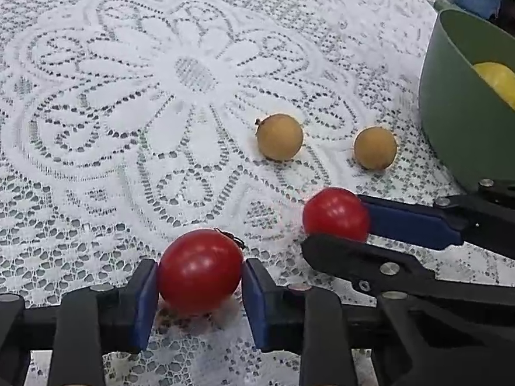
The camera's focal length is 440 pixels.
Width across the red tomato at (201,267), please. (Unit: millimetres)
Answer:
~32 mm
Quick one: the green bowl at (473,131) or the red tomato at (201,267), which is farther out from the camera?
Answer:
The green bowl
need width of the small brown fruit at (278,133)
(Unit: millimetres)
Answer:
~26 mm
